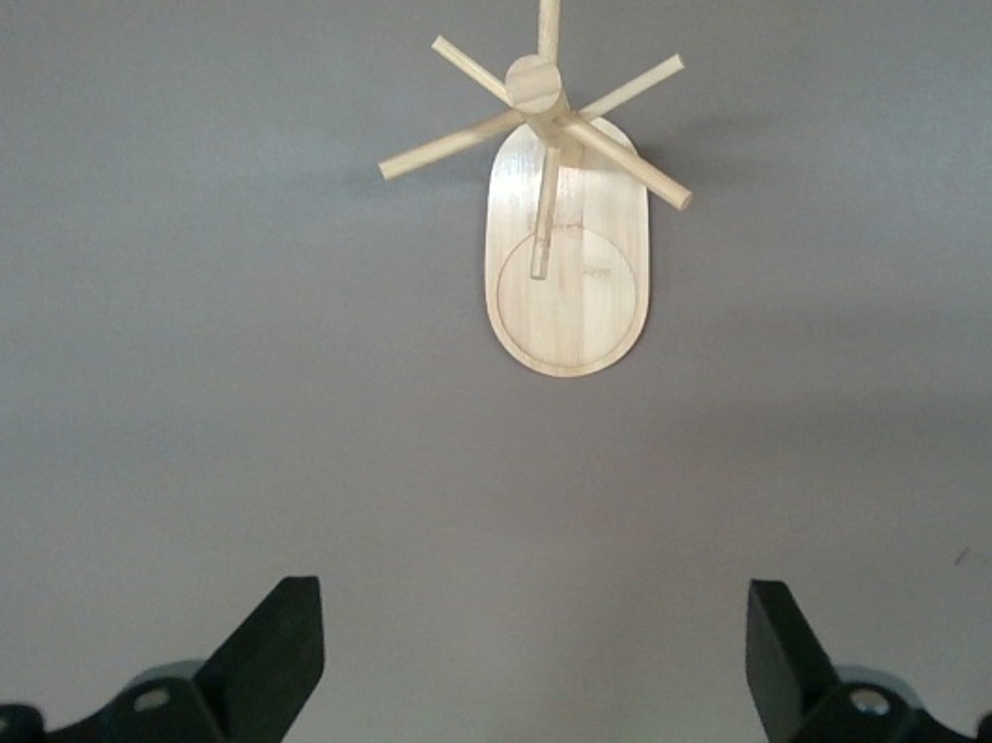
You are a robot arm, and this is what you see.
(1) would 0.1 m of forward travel leave the gripper short of the central post at (535, 84)
Solution: yes
(2) The central post at (535, 84): how far above or below the gripper axis, as the wrist camera sees it? Measure in meters. No need to be exact. Answer in a sentence.
Solution: According to the wrist camera, the central post at (535, 84) sits relative to the claw's center line at 0.16 m up.
